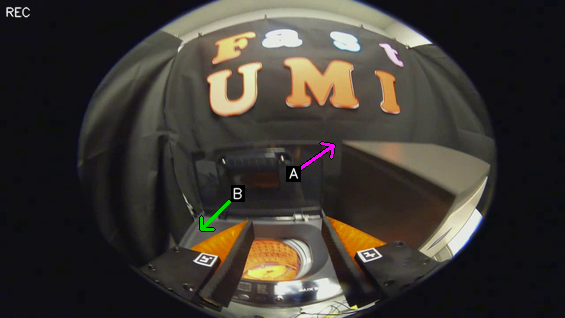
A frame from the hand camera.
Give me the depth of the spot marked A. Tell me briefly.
Around 66.1 centimeters.

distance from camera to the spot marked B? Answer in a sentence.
It's roughly 32.8 centimeters from the lens.

